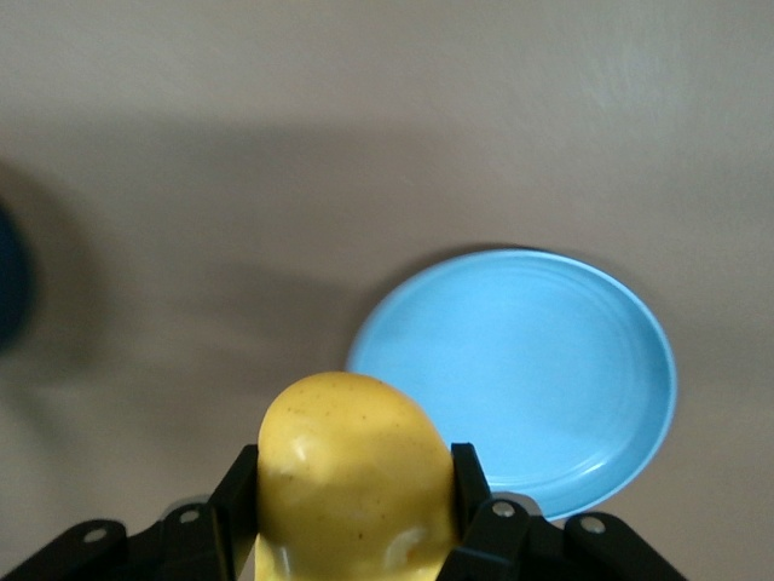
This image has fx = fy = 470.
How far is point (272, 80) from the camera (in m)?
0.26
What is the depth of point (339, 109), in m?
0.26
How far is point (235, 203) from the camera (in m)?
0.29
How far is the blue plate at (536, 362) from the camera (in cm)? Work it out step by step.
Physical size ≈ 18.6 cm
Edge pixels: (420, 272), (648, 462)
Size in pixels = √((648 - 420)² + (462 - 272)²) = 297 px
Depth = focal length · physical size / size in pixels = 470 · 18.6 / 297 = 29.4 cm
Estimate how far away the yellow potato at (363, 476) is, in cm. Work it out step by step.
Physical size ≈ 5.7 cm
Edge pixels: (259, 476), (452, 476)
Size in pixels = 452 - 259 = 193 px
Depth = focal length · physical size / size in pixels = 470 · 5.7 / 193 = 13.9 cm
